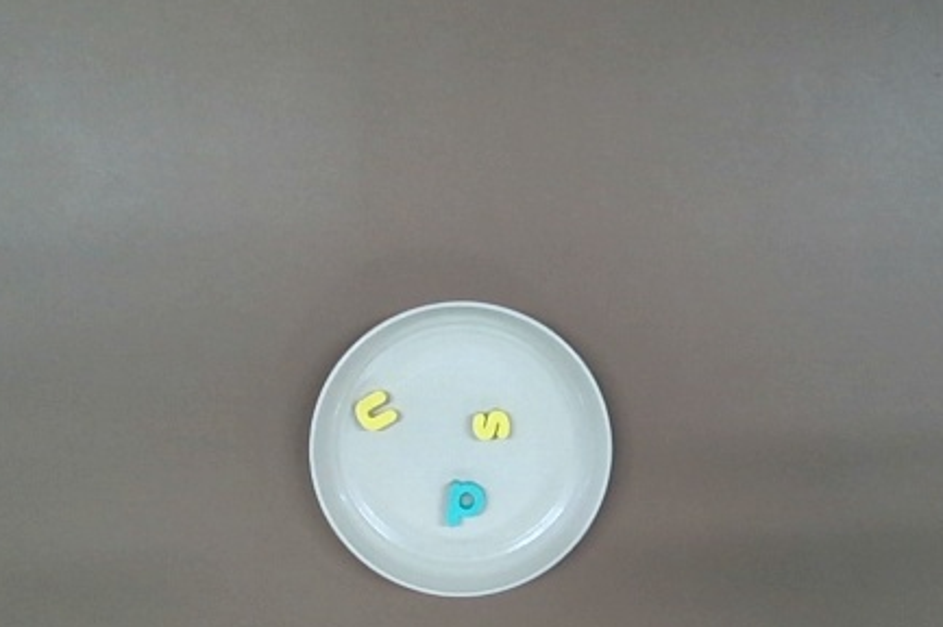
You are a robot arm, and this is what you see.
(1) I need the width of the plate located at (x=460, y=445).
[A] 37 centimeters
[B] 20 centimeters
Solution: [B]
